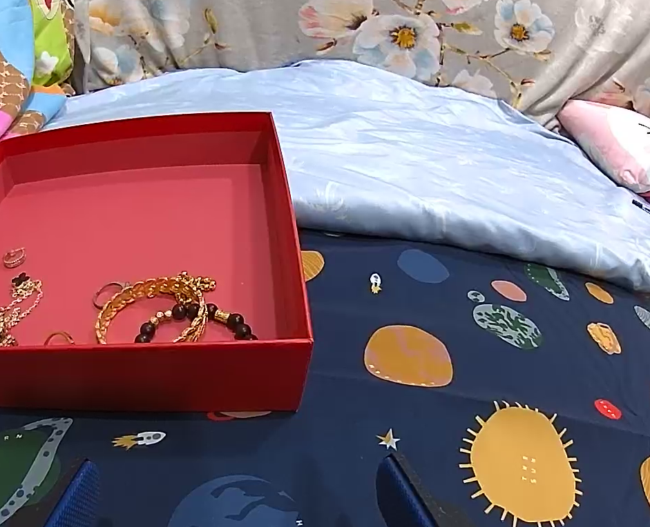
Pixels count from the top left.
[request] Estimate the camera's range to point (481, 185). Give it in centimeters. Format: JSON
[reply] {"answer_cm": 44.5}
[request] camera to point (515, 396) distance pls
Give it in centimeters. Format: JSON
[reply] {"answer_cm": 20.5}
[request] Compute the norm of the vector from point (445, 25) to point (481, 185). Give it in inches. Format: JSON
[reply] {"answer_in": 28.6}
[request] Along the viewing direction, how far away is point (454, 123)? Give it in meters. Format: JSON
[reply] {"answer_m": 0.796}
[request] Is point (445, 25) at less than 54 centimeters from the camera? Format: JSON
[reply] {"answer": false}
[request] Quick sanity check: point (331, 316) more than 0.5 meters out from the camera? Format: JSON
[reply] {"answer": false}
